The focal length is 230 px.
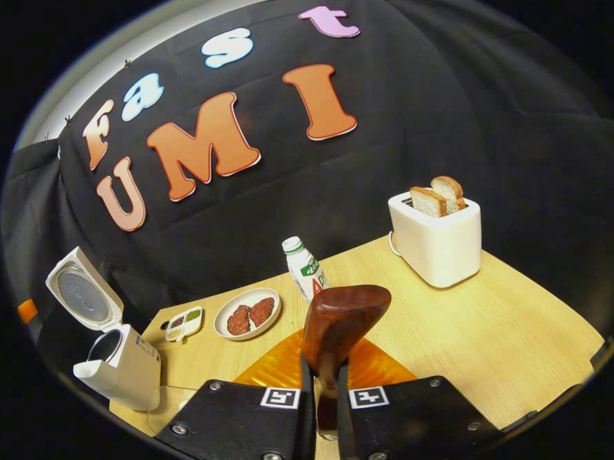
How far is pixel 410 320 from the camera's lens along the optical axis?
32.2cm

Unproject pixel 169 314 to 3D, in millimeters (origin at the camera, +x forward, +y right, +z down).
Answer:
(705, -565, 383)

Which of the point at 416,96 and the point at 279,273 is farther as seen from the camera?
the point at 279,273

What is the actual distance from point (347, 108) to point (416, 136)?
23.3 centimetres

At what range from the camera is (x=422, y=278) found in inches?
15.18

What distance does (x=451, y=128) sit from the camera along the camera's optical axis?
53.6cm

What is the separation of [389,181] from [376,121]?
8.54 inches

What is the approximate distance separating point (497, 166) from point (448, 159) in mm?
220

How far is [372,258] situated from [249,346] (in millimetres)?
400

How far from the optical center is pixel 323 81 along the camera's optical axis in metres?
0.51

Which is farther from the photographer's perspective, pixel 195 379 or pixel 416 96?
pixel 416 96

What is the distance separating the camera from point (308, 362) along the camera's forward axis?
0.299 feet

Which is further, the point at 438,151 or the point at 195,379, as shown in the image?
the point at 438,151

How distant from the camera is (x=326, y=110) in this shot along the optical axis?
21.50 inches

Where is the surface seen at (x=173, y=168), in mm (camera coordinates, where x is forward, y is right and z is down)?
(604, -445, -230)

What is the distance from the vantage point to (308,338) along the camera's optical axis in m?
0.09

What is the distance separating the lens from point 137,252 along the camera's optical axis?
2.426 feet

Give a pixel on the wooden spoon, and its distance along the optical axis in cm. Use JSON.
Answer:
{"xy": [341, 320], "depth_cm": 7.5}
